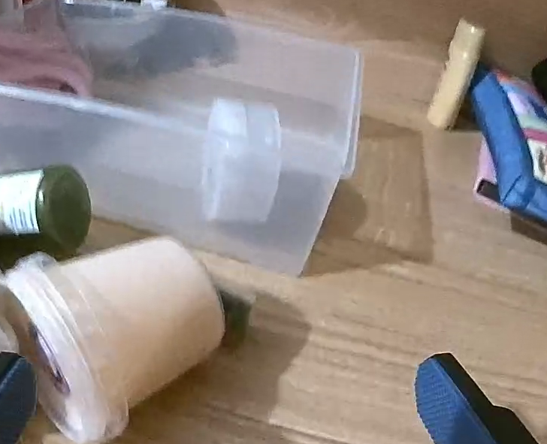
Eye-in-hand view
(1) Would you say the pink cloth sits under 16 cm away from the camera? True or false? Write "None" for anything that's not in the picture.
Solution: False.
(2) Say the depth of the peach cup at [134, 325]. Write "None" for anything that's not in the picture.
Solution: Approximately 14.3 cm.
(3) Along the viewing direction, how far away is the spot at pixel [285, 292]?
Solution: Approximately 23.5 cm.
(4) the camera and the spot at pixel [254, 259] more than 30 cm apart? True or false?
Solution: False.
